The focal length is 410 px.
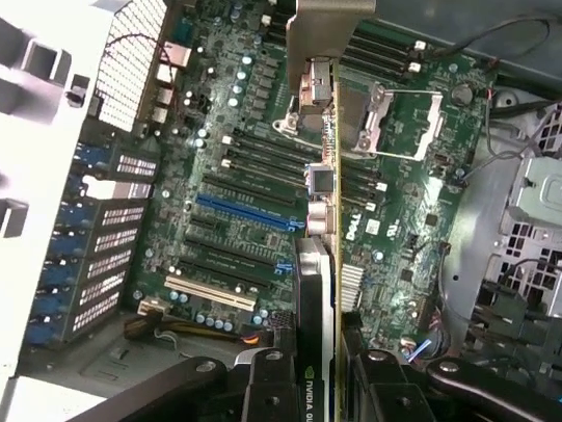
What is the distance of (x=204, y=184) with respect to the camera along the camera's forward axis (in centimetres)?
39.1

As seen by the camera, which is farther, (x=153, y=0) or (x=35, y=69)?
(x=35, y=69)

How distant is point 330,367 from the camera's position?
0.439 ft

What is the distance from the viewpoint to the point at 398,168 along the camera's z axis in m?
0.39

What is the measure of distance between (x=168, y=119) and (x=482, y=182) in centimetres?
31.4

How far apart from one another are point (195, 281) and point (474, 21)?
0.34 meters

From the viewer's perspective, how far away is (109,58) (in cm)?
28.1

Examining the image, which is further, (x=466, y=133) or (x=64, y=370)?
(x=466, y=133)

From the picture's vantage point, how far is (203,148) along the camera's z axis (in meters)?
0.39

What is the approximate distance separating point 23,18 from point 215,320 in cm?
35.6

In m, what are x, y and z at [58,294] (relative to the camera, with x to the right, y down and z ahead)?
(-0.152, 0.057, 0.284)

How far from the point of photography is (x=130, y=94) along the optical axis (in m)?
0.33

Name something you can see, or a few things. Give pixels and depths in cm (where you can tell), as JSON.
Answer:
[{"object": "processor socket", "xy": [354, 119], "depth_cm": 38.7}, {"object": "gpu", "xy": [325, 249]}, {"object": "motherboard", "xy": [233, 155], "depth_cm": 38.3}]

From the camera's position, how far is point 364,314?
1.309ft

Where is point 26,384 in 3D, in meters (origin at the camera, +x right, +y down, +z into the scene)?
(-0.155, 0.105, 0.254)

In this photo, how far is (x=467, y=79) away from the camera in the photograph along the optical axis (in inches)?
15.34

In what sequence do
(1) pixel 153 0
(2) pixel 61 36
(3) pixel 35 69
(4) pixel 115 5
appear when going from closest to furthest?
(4) pixel 115 5 < (1) pixel 153 0 < (3) pixel 35 69 < (2) pixel 61 36

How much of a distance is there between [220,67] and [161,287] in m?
0.22
